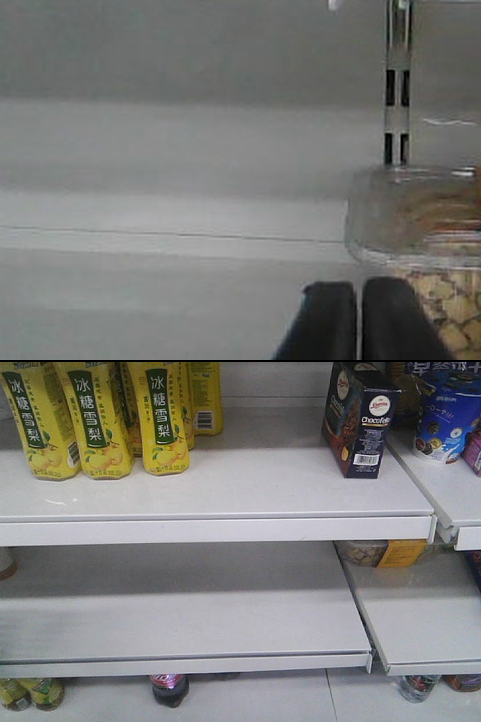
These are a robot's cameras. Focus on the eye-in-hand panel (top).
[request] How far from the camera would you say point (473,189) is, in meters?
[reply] 0.578 meters
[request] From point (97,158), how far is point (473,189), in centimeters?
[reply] 29.8 centimeters
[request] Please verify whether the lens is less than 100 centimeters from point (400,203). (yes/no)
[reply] yes
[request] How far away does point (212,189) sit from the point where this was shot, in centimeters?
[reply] 68.7 centimeters
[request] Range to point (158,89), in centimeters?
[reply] 66.7 centimeters
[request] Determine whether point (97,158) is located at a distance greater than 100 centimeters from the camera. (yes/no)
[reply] no
